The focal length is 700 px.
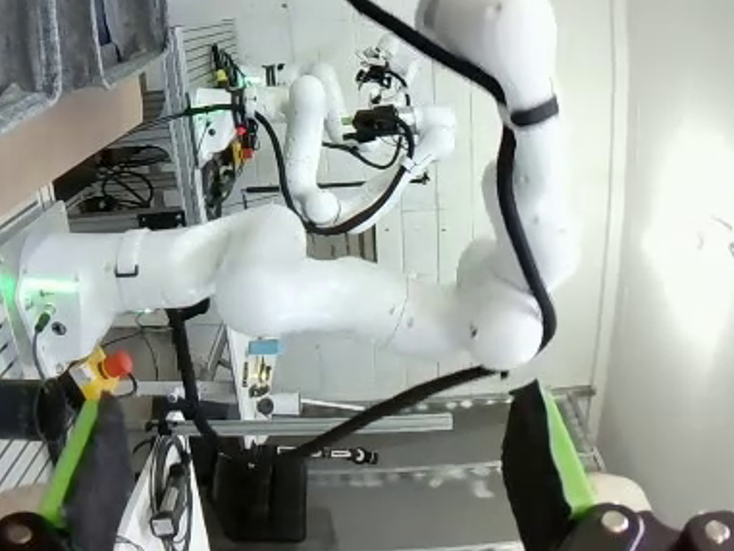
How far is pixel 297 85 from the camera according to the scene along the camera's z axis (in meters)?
1.942

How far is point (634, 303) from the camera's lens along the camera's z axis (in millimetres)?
3543

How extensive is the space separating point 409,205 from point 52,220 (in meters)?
2.893

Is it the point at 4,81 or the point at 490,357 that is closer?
the point at 4,81

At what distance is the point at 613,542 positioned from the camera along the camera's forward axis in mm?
94

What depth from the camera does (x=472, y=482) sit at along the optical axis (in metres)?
3.729

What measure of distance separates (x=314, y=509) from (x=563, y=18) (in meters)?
2.876

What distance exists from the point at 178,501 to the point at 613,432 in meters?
3.271

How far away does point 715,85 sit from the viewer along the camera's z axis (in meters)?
2.459

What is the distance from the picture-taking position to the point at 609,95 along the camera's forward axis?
3524 millimetres

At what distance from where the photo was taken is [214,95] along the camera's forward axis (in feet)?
6.646

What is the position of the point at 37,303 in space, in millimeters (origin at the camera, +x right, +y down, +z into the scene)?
(-444, 43, 875)

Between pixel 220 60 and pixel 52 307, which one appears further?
pixel 220 60

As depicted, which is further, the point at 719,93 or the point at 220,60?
the point at 719,93

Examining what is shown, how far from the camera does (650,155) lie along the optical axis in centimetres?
320.6

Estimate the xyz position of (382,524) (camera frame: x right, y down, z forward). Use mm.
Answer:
(103, 1297, 3496)

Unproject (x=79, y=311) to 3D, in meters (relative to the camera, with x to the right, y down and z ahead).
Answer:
(-0.390, 0.053, 0.899)

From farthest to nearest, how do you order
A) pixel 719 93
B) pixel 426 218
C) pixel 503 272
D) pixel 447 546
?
pixel 426 218
pixel 447 546
pixel 719 93
pixel 503 272

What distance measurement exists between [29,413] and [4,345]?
0.133 metres

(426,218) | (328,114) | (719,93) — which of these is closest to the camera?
(328,114)

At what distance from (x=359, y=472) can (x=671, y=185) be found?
2222 millimetres

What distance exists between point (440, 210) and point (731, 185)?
5.519ft

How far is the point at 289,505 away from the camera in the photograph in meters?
2.999
